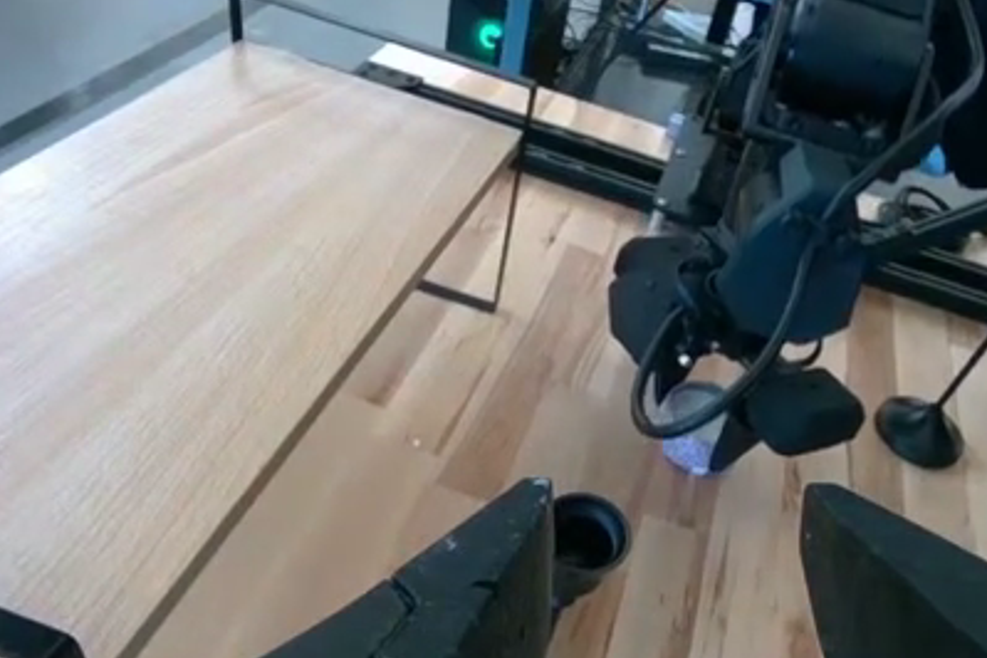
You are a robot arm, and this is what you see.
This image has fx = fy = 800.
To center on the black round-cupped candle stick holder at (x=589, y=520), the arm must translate left.
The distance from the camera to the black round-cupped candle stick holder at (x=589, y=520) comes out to 28.5 centimetres.
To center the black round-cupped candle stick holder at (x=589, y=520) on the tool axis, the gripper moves 1.7 centimetres to the left and 8.5 centimetres down.
